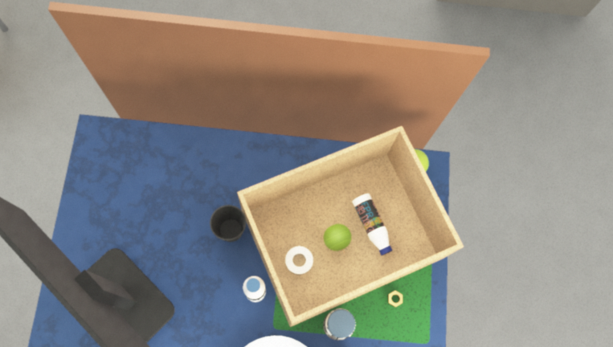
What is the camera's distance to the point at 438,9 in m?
2.672

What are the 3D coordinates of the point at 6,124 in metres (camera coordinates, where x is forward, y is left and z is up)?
(2.417, 1.225, 0.199)

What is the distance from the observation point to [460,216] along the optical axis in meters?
2.397

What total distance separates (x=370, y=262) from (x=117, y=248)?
0.599m

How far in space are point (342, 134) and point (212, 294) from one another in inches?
27.14

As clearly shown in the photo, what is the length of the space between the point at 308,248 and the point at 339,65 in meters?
0.442

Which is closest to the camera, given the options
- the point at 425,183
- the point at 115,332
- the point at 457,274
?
the point at 115,332

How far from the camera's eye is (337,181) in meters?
1.471

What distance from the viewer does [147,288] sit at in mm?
1368

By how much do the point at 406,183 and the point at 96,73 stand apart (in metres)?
0.862

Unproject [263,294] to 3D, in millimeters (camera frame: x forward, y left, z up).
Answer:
(1314, 96, -268)

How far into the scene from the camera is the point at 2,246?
7.464 feet

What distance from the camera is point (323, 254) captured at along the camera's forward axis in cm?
141.8

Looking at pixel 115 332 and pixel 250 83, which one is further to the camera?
pixel 250 83

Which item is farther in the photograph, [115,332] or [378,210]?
[378,210]

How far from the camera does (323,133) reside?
1.841m

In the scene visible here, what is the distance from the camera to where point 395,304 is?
4.519 ft
